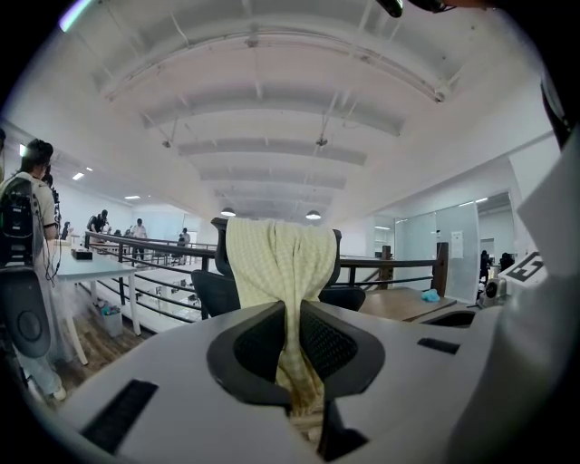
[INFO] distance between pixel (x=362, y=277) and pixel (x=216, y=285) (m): 3.54
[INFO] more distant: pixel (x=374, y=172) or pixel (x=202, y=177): pixel (x=202, y=177)
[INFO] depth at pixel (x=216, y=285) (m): 0.32
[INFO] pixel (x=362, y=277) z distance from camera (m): 3.09
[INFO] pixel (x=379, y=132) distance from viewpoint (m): 2.22
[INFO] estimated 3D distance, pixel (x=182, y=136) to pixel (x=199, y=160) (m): 1.07
